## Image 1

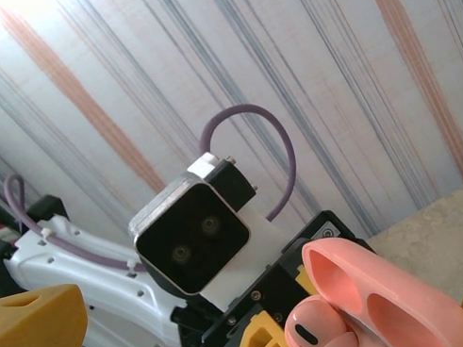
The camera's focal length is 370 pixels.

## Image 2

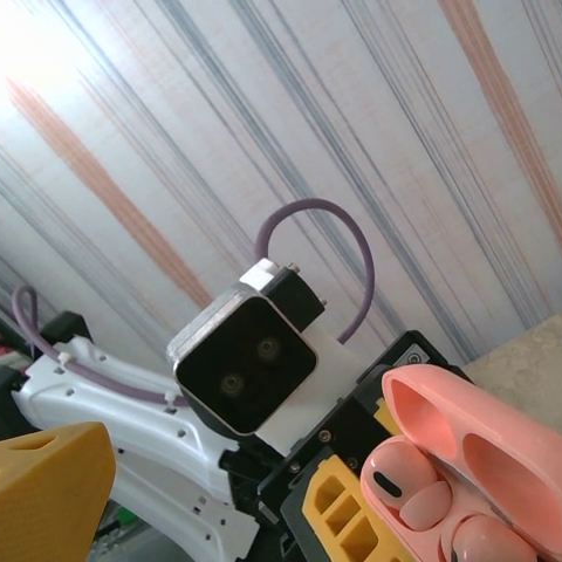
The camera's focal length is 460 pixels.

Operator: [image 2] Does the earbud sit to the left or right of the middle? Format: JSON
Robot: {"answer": "right"}
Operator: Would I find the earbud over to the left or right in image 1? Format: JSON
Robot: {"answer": "right"}
